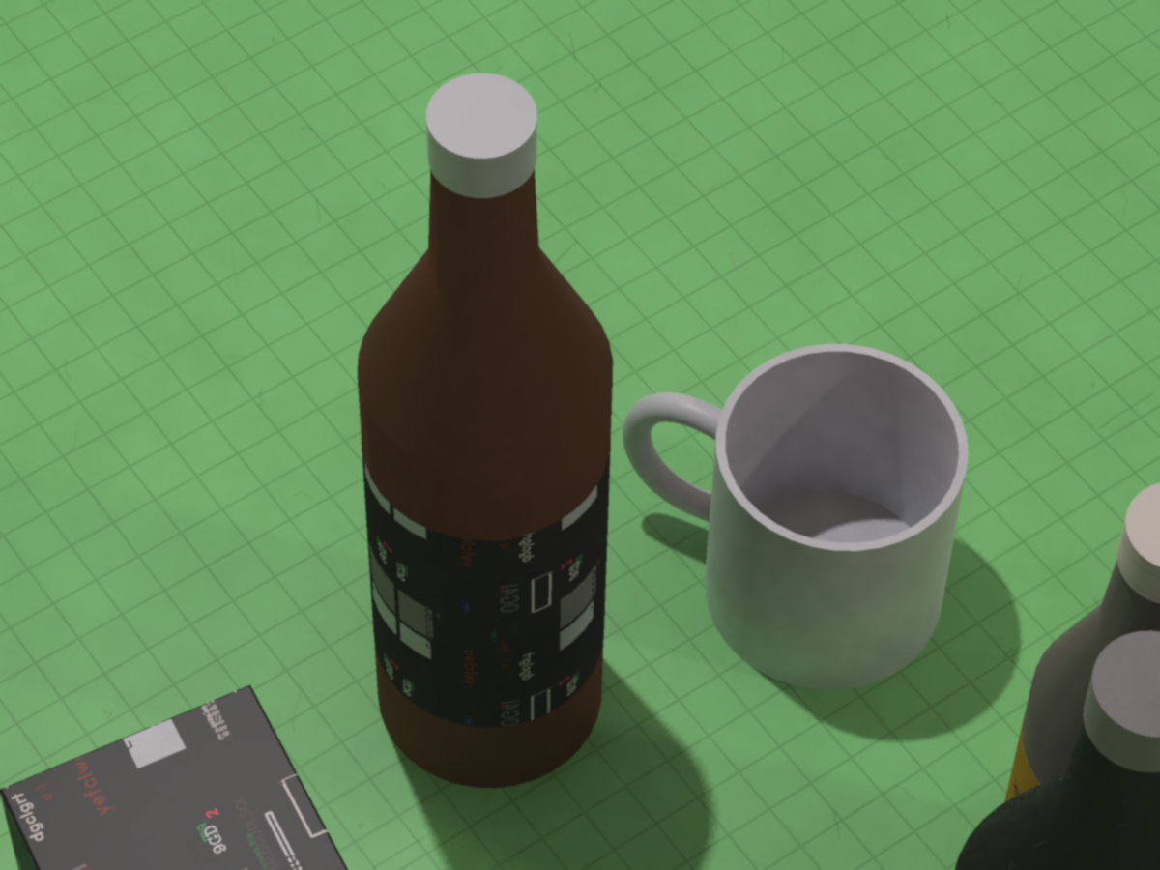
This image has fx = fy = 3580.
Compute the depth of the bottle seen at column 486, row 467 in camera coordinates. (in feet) Around 3.4 feet
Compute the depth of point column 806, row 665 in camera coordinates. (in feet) Around 4.0 feet
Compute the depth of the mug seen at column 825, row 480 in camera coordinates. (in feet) Around 4.1 feet
